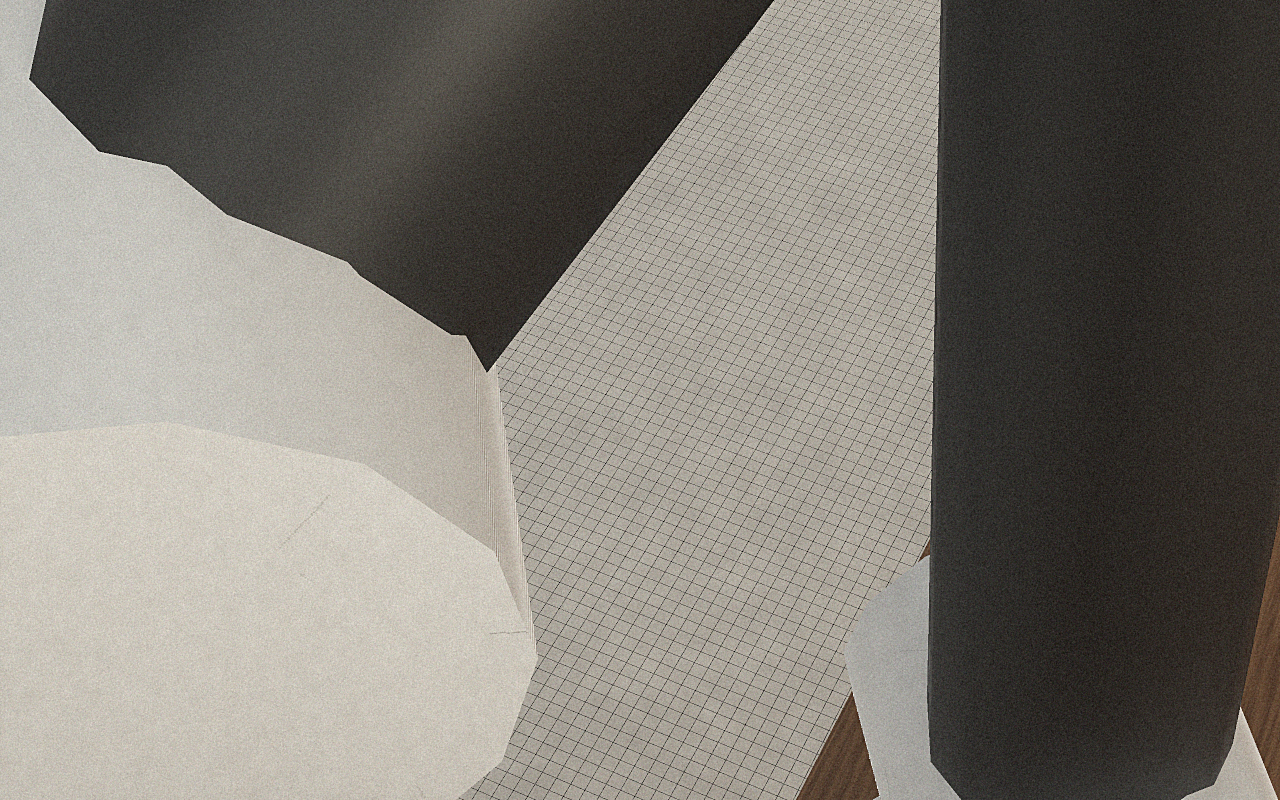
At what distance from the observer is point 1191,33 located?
34.1 cm

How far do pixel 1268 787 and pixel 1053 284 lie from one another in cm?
21.2

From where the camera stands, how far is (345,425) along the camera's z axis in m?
0.239

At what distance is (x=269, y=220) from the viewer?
0.255 meters

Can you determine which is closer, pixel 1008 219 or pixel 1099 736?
pixel 1008 219

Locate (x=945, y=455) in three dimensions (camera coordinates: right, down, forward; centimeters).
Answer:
(6.3, 1.1, 45.7)

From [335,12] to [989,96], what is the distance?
0.506 ft

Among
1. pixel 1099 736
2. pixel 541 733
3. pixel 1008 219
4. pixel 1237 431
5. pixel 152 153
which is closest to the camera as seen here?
pixel 152 153

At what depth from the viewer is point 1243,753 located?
54.3 cm

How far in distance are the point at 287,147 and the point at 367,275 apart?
0.018 m

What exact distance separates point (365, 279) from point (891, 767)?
339 millimetres

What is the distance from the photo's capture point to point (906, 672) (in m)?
0.566

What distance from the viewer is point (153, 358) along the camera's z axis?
0.233m

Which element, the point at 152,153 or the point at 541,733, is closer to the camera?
the point at 152,153

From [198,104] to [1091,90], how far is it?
0.160 m

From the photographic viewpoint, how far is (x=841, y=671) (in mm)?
1522

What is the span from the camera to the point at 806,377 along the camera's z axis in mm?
1713

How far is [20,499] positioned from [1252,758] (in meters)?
0.391

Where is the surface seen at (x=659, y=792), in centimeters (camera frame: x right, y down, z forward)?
(1.3, 25.8, 145.3)

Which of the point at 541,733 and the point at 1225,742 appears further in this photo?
the point at 541,733

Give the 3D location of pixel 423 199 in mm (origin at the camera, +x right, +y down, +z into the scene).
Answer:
(-25, -23, 257)

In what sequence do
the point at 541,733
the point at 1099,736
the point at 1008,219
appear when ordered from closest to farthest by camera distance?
1. the point at 1008,219
2. the point at 1099,736
3. the point at 541,733

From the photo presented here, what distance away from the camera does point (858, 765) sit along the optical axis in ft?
2.330
